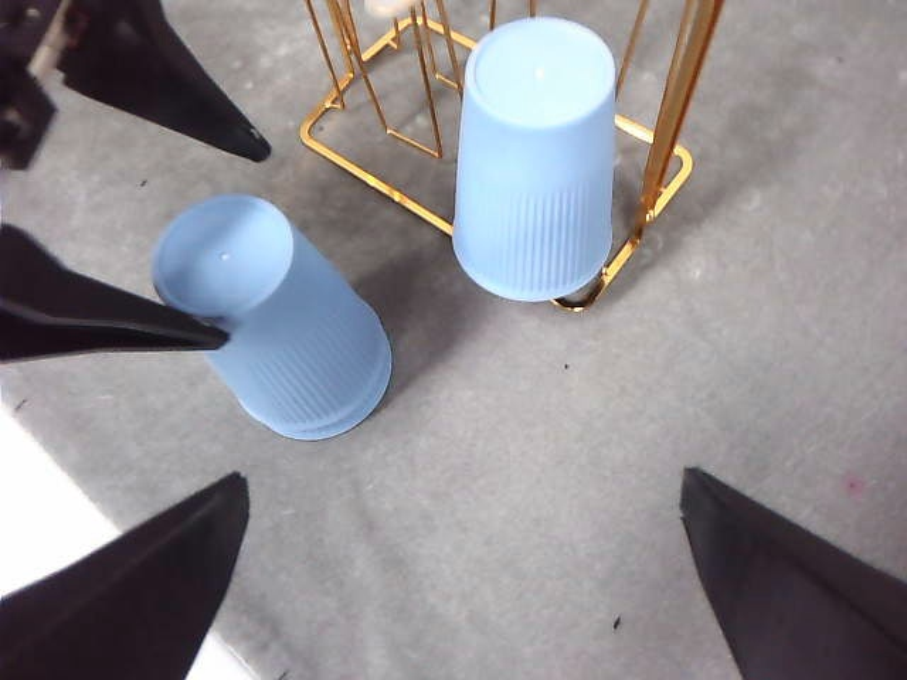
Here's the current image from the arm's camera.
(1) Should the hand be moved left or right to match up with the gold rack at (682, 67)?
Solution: Right
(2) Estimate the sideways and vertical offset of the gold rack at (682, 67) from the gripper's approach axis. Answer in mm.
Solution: Right by 87 mm, up by 80 mm
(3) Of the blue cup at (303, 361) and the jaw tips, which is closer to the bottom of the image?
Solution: The jaw tips
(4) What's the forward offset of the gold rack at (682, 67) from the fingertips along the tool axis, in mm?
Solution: 177 mm
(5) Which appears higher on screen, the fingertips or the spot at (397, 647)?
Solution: The fingertips
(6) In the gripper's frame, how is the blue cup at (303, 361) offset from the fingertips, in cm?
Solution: Left by 7.1 cm, down by 3.8 cm, forward by 15.2 cm
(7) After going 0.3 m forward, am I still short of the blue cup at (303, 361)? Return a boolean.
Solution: False
